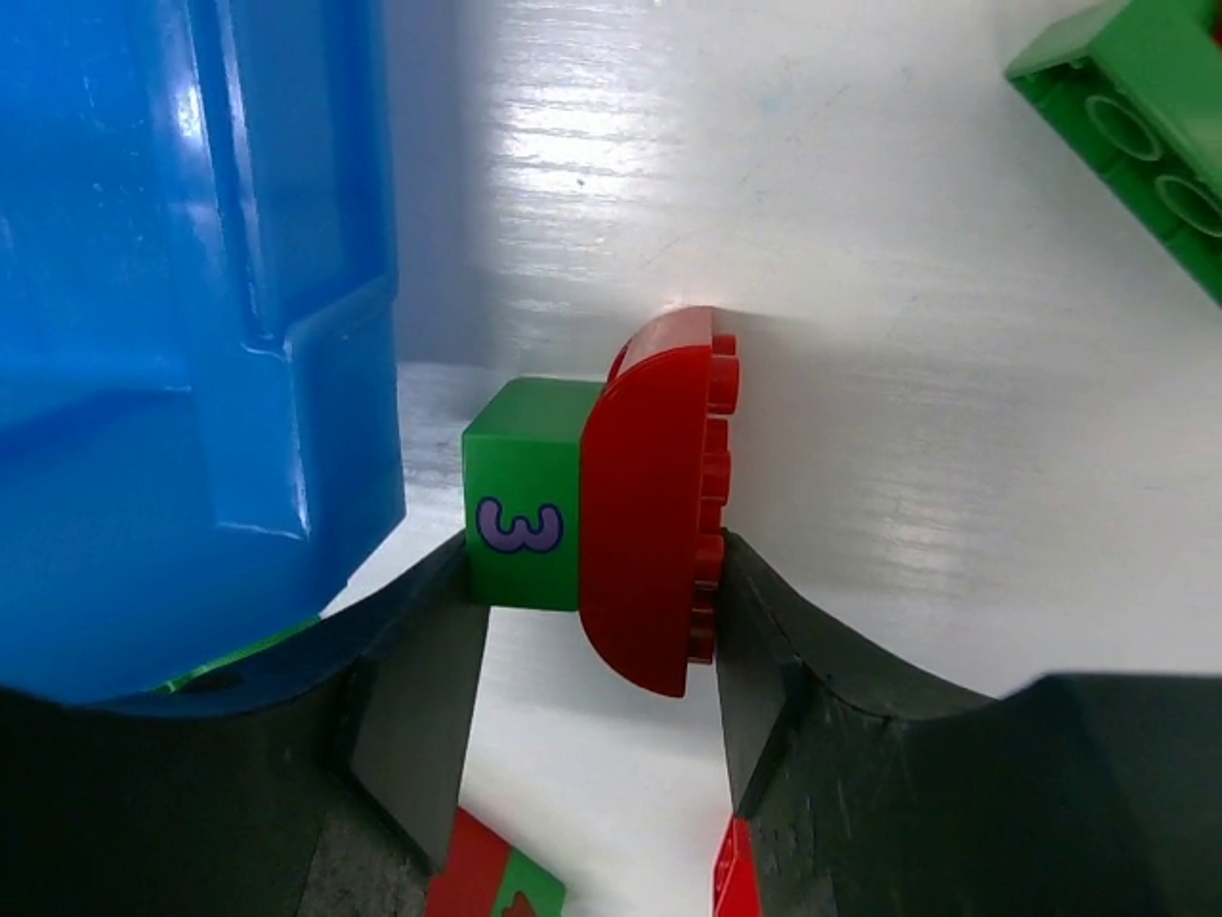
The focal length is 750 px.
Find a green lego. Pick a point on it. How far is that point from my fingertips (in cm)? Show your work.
Where the fingertips would meet: pixel (598, 549), depth ≈ 14.9 cm
Green lego: pixel (524, 440), depth ≈ 11.6 cm
Ahead = object depth - fingertip depth = 11.6 - 14.9 = -3.3 cm
Right of the fingertips ≈ -1.0 cm
Down from the fingertips ≈ -2.1 cm
Straight-line distance = sqrt(ahead^2 + right^2 + down^2) = sqrt((-3.3)^2 + (-1.0)^2 + (-2.1)^2) = 4.0 cm
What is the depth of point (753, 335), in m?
0.140
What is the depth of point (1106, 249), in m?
0.127
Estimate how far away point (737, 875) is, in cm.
16.7
